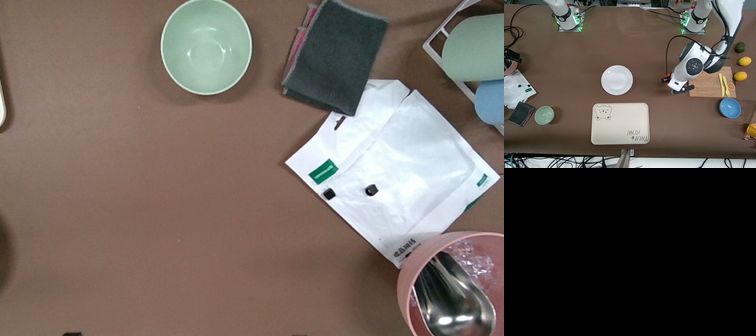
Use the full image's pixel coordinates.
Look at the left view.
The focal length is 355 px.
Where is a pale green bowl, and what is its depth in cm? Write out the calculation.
Location: (206, 46)
Endpoints: (161, 46), (251, 46)
Size in pixels = 251 − 161 = 90 px
Physical size ≈ 12.0 cm
Depth = focal length × physical size / size in pixels = 355 × 12.0 / 90 = 47.3 cm
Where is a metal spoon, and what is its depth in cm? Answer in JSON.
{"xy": [454, 306], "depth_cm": 53.5}
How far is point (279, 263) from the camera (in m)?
0.59
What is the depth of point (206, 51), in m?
0.51
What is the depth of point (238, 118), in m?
0.54
